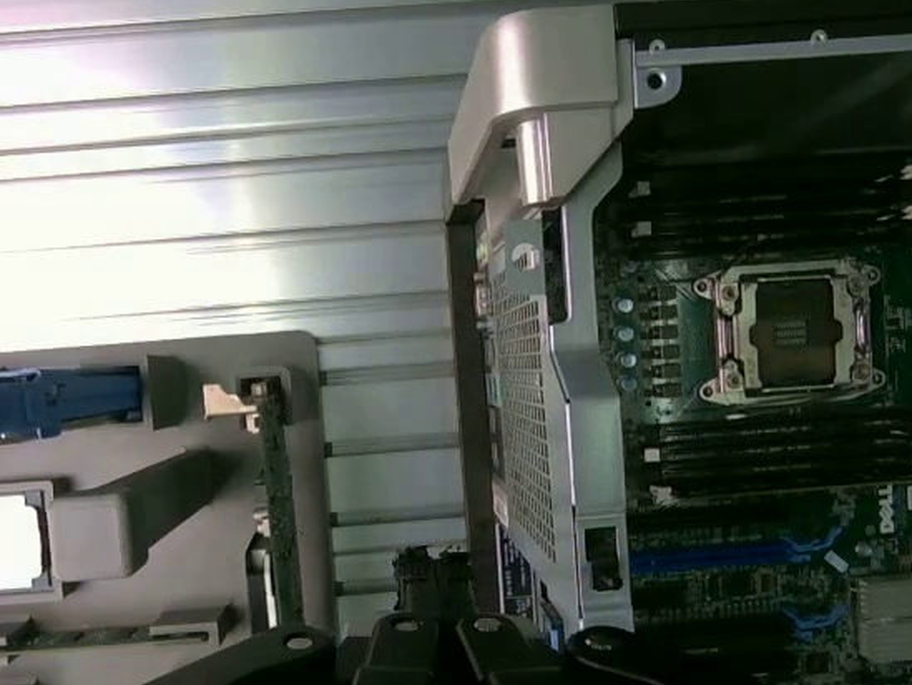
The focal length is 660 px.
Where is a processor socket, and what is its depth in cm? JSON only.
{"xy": [791, 320], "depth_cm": 34.6}
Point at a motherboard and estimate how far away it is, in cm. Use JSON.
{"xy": [766, 286], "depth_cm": 34.6}
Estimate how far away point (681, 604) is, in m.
0.354
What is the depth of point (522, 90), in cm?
19.9
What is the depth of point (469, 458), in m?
0.353
